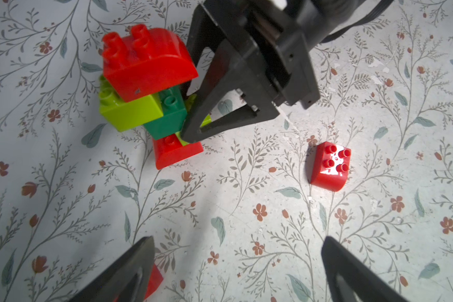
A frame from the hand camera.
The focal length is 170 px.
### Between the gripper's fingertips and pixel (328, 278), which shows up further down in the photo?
pixel (328, 278)

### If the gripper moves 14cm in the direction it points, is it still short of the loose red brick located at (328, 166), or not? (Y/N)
N

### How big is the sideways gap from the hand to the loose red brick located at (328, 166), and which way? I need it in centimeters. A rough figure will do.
right 10cm

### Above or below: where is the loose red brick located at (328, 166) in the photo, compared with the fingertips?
above

